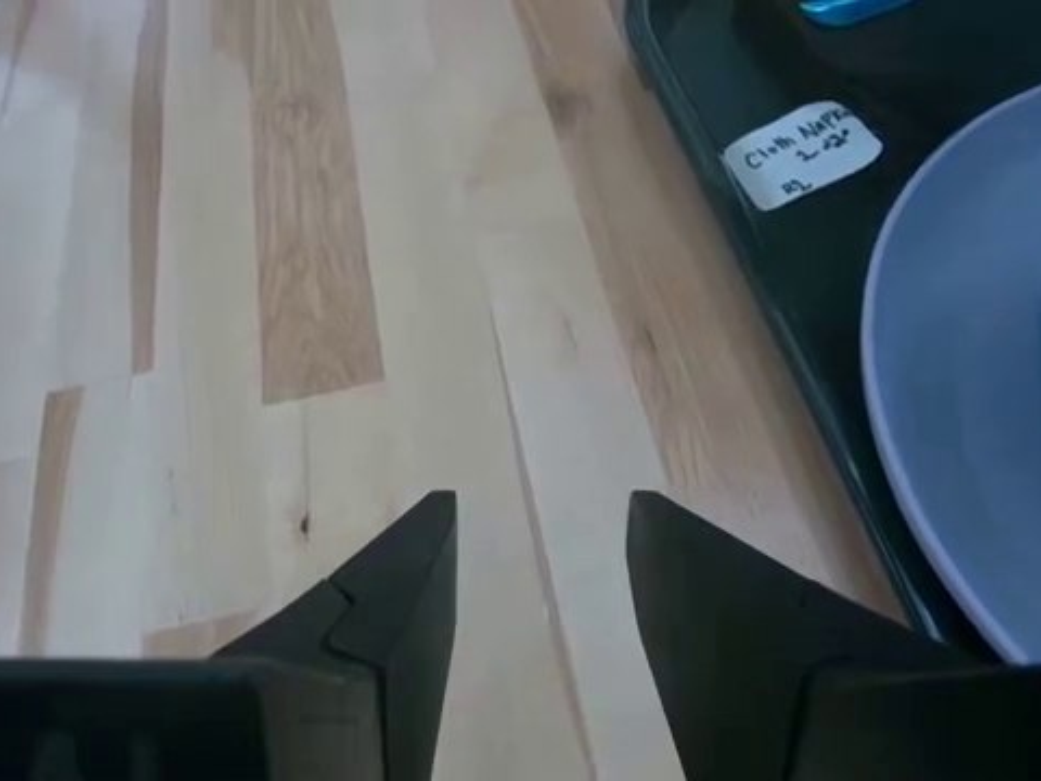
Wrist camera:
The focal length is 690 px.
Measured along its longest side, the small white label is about 5cm.
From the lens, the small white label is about 27cm away.
